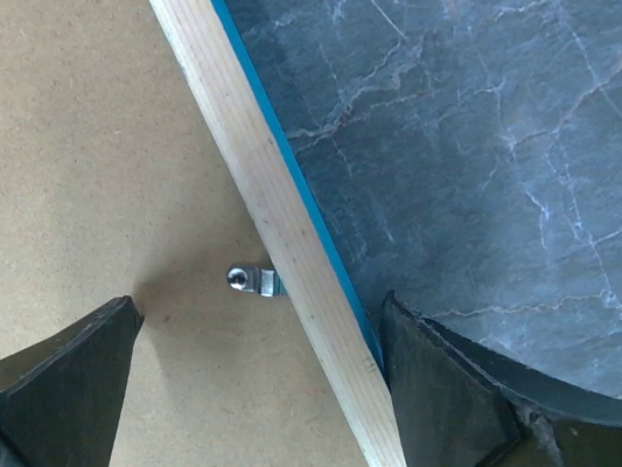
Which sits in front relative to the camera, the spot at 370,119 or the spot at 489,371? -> the spot at 489,371
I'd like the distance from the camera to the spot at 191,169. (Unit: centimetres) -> 15cm
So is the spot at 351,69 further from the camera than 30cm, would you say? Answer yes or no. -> no
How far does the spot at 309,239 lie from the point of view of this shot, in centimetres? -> 14cm
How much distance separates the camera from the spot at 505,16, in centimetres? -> 14cm
